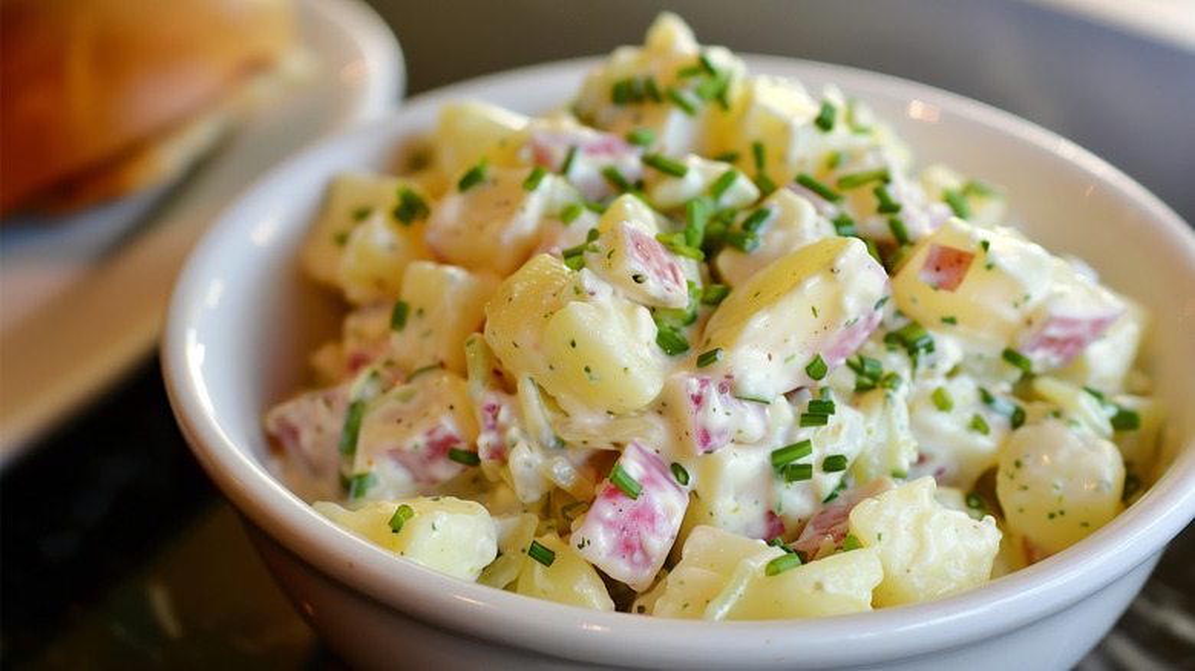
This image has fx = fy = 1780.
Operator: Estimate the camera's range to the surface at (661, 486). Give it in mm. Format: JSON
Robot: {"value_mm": 258}
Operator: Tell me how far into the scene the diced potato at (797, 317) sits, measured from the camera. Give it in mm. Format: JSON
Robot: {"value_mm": 265}
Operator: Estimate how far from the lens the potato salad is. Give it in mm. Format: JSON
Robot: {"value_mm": 264}
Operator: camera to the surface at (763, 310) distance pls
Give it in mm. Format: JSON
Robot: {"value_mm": 264}
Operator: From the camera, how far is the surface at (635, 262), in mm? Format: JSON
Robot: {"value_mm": 262}
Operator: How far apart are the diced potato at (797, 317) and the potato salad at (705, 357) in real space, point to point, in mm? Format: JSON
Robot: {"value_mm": 15}
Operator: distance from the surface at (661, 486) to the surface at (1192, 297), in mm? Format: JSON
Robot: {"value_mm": 98}
